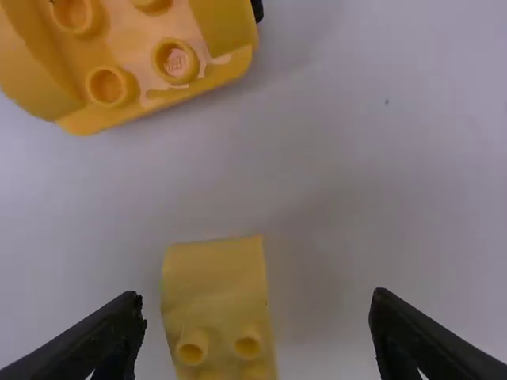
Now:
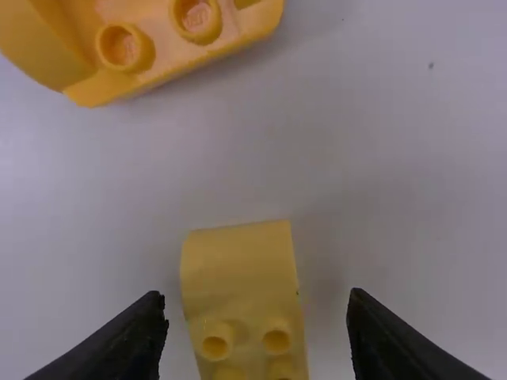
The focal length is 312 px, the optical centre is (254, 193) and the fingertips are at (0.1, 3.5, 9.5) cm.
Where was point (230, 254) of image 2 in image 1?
[205, 267]
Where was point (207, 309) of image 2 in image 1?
[184, 316]
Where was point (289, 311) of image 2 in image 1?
[259, 320]
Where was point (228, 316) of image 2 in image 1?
[203, 323]
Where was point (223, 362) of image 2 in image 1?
[199, 366]
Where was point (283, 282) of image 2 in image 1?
[253, 294]
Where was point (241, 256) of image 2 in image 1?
[215, 269]
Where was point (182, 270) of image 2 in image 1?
[162, 280]
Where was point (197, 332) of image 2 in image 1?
[174, 338]
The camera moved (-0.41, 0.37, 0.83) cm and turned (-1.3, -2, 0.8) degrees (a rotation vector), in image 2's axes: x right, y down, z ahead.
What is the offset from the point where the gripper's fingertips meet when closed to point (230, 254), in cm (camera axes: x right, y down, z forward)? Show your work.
In image 1: (205, 267)
Lens distortion: small
With the camera's turn undone = (205, 267) rotated by (1.3, 2, -0.8) degrees = (217, 260)
Disparity in x = 217 - 230 = -13 px
Pixels from centre = 217 - 254 = -37 px
Depth = (focal length * move right - pixels from centre * move ahead) / disparity = (312 * (-0.41) - (-37) * 0.83) / (-13) = (-127.92 - (-30.71)) / (-13) = -97.21 / (-13) = 7.5 cm
Right of the camera = (x - centre x) * depth / focal length = (230 - 254) * 7.5 / 312 = -0.6 cm
Down from the camera = (y - centre y) * depth / focal length = (254 - 193) * 7.5 / 312 = 1.5 cm
Offset = (right, down, depth) - fingertips = (-0.6, 1.5, 7.5) - (0.1, 3.5, 9.5) = (-0.7, -2.0, -2.0) cm
Between the fingers? no
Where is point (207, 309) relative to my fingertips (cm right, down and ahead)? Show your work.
In image 1: (184, 316)
Lens distortion: small
With the camera's turn undone = (184, 316) rotated by (1.3, 2, -0.8) degrees = (198, 308)
Disparity in x = 198 - 207 = -9 px, too small to triangulate
Estimated depth ~ 7.7 cm
Right of the camera = (x - centre x) * depth / focal length = (207 - 254) * 7.7 / 312 = -1.2 cm
Down from the camera = (y - centre y) * depth / focal length = (309 - 193) * 7.7 / 312 = 2.9 cm
Offset = (right, down, depth) - fingertips = (-1.2, 2.9, 7.7) - (0.1, 3.5, 9.5) = (-1.3, -0.6, -1.8) cm
Between the fingers? maybe
